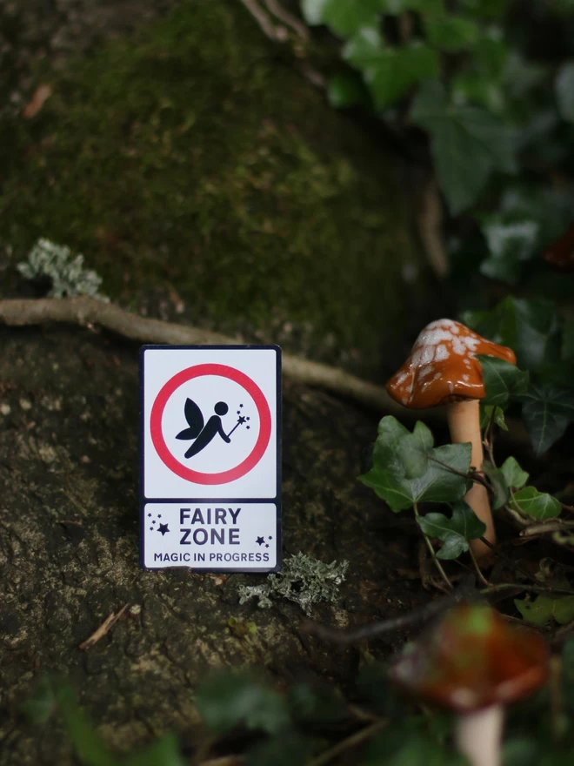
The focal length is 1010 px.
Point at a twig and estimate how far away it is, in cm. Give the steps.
Position in the image: (395, 621)
Endpoints: (303, 630), (478, 594)
Span in the image = √((478 − 303)² + (630 − 594)²) = 179 px
True span ≈ 6.8 cm
Depth = focal length × true span ÷ span in the image = 1010 × 6.8 ÷ 179 = 38.4 cm
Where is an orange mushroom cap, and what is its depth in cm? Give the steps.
Position in the image: (474, 661)
Endpoints: (390, 668), (549, 655)
Span in the image = √((549 − 390)² + (668 − 655)²) = 160 px
True span ≈ 5.0 cm
Depth = focal length × true span ÷ span in the image = 1010 × 5.0 ÷ 160 = 31.6 cm
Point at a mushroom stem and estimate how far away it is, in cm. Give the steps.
Position in the image: (477, 493)
Endpoints: (462, 402), (488, 561)
Span in the image = √((488 − 462)² + (561 − 402)²) = 161 px
True span ≈ 7.3 cm
Depth = focal length × true span ÷ span in the image = 1010 × 7.3 ÷ 161 = 45.8 cm
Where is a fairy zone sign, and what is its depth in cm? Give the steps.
Position in the image: (211, 457)
Endpoints: (210, 347), (211, 570)
Span in the image = √((211 − 210)² + (570 − 347)²) = 223 px
True span ≈ 10.2 cm
Depth = focal length × true span ÷ span in the image = 1010 × 10.2 ÷ 223 = 46.2 cm
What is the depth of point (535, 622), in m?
0.435
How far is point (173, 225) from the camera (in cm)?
57.1
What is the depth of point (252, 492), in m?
0.460
